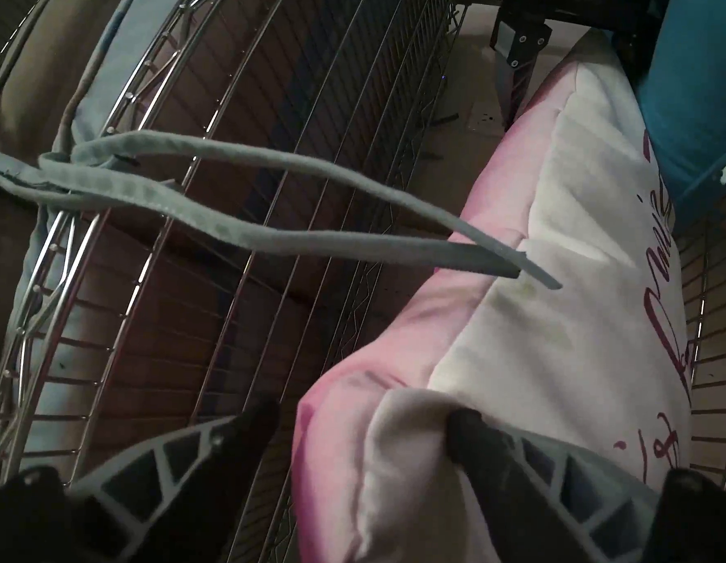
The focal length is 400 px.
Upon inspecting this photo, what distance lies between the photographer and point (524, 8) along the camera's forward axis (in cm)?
26.9

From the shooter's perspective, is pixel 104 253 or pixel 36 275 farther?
pixel 104 253

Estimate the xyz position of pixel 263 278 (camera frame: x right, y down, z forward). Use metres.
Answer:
(-0.086, -0.004, 0.347)

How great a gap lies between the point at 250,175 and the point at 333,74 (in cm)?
14.4

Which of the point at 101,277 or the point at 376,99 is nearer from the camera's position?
the point at 101,277

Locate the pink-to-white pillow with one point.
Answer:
[551, 348]

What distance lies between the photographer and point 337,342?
0.566 meters

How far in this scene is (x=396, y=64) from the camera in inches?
20.48

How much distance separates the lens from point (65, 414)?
0.186 m

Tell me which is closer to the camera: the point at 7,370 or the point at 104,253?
the point at 7,370

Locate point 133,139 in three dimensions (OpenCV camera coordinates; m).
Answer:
(-0.089, -0.056, 0.150)

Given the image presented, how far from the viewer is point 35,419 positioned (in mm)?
165

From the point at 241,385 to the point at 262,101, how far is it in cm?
23.4

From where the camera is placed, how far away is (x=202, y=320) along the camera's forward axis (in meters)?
0.282

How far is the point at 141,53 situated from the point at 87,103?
0.045m

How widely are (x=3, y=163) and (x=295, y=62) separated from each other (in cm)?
21.2

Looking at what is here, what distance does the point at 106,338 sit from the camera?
0.668 ft

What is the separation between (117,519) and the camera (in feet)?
0.203
